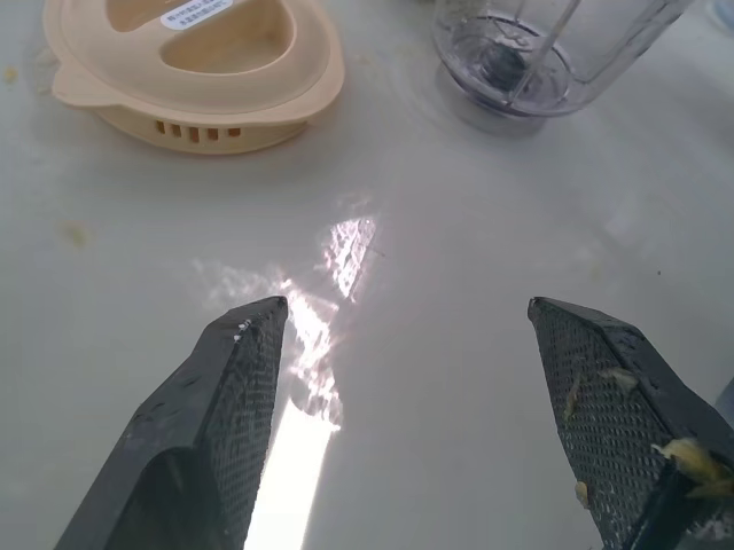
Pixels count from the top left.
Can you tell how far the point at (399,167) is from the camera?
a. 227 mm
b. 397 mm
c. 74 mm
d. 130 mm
a
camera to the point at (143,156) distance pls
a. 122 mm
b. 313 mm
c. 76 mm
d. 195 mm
d
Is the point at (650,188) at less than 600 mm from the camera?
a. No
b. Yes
b
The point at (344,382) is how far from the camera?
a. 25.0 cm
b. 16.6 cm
b
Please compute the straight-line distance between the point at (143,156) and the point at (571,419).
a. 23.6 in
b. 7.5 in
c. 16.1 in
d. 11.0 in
b
